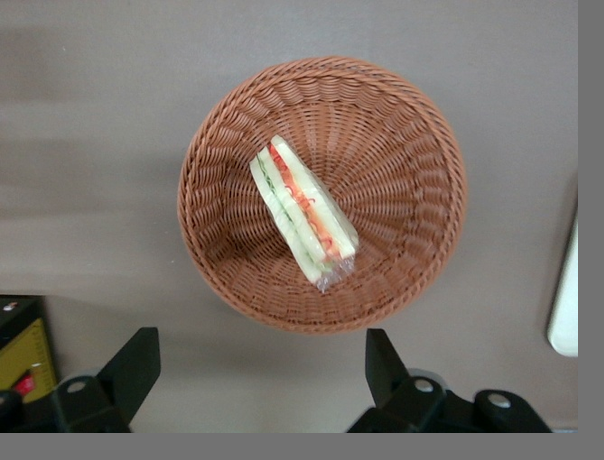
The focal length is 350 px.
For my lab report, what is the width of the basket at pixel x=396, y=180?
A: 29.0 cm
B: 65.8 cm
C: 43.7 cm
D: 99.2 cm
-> A
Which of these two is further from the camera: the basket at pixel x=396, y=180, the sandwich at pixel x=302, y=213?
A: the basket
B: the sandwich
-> A
